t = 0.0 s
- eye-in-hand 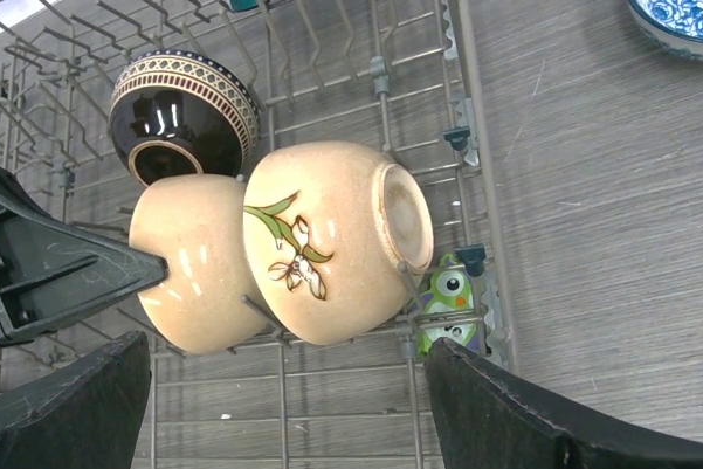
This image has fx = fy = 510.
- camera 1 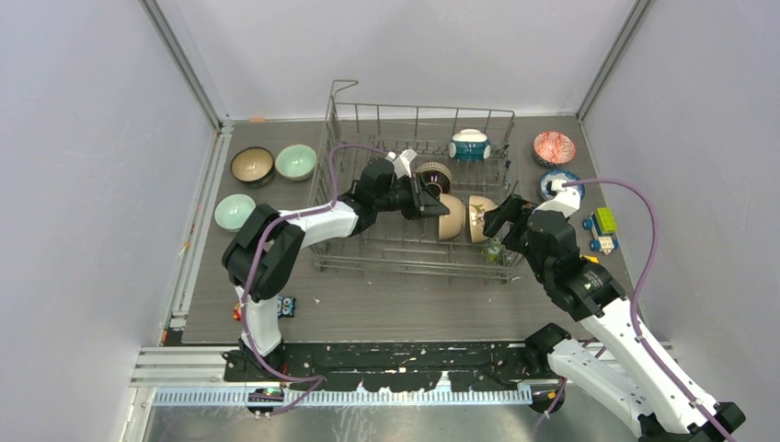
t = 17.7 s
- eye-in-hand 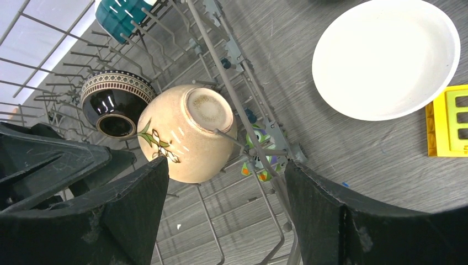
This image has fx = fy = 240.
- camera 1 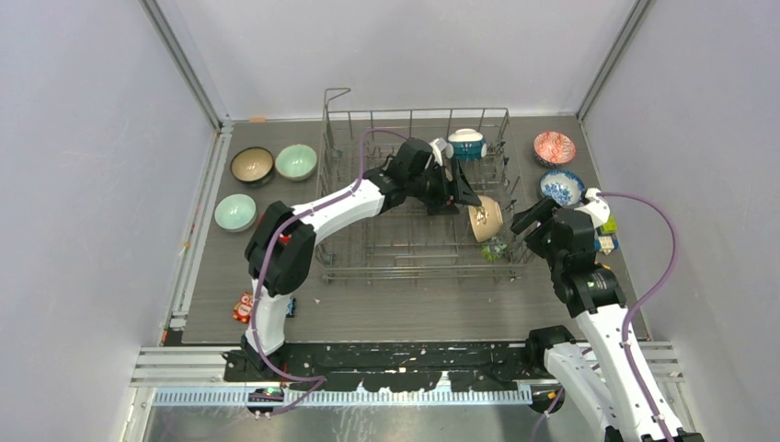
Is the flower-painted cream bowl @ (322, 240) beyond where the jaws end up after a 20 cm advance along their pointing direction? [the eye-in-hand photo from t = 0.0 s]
Nope

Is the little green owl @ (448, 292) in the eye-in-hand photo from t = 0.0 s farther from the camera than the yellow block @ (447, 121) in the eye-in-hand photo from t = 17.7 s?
Yep

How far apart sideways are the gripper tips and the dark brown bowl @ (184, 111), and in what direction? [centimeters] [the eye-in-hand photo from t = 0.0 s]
Left: 7.0 cm

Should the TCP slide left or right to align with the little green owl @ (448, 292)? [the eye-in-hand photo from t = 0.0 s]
Right

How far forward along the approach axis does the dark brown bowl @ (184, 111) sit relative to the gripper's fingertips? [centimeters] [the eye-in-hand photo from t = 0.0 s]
22.0 cm

